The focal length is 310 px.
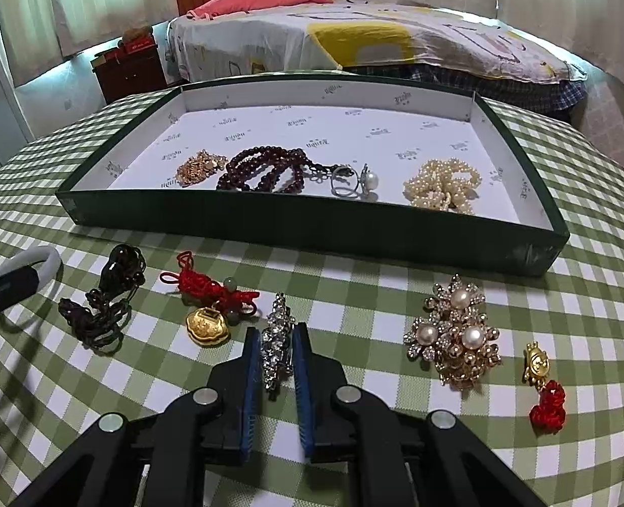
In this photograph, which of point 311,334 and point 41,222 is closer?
point 311,334

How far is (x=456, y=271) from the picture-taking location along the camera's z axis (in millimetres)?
151

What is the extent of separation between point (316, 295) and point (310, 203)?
42 mm

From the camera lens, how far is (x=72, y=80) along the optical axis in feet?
5.000

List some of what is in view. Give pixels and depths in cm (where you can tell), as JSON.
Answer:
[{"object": "narrow silver rhinestone brooch", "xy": [279, 317], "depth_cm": 13.2}, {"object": "dark corded pendant", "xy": [108, 302], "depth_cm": 13.6}, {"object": "pearl cluster brooch", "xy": [456, 337], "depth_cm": 11.1}, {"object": "pearl ring", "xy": [355, 181]}, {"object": "green tray", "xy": [314, 227], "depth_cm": 15.1}, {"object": "gold chain", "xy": [198, 166]}]

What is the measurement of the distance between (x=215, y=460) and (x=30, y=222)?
29.8cm

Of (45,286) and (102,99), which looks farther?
(102,99)

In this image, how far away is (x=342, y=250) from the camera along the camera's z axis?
6.31 inches

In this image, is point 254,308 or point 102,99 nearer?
point 254,308

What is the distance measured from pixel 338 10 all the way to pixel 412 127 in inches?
29.45

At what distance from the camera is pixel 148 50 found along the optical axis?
58.33 inches

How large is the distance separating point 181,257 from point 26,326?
120 mm

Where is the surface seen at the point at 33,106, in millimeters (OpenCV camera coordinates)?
(-2096, -1192, 1436)

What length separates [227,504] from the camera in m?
0.081

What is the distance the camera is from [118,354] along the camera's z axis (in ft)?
0.402

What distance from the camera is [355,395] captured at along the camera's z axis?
76mm

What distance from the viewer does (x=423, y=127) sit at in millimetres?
261

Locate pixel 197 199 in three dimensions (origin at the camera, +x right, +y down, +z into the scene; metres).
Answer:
(-0.058, -0.028, 0.149)
